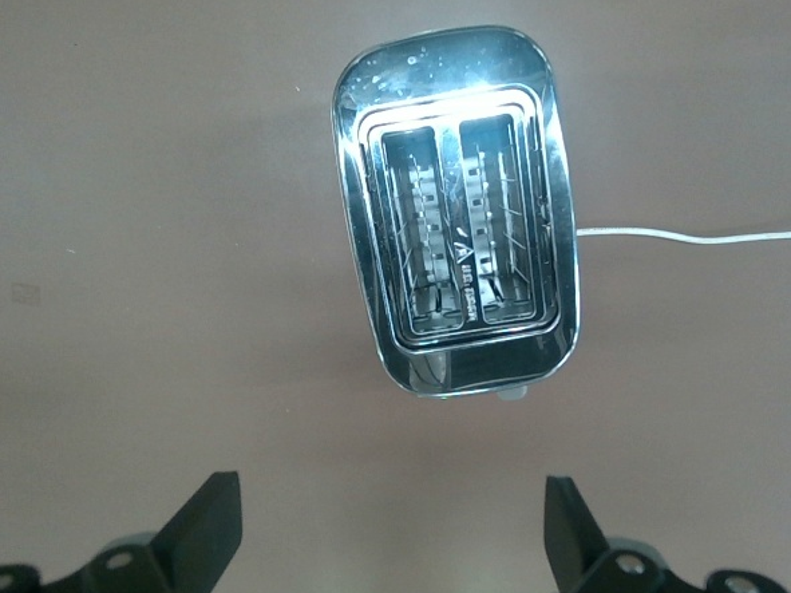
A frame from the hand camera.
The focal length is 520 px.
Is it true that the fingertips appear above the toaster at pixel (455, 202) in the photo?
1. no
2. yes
1.
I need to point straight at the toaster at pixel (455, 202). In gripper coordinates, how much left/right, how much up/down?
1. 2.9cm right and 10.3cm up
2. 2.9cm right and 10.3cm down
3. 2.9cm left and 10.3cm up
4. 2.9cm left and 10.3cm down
1.
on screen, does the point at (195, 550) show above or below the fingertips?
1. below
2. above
1.
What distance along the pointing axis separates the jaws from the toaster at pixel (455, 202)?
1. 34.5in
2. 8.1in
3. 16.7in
2.
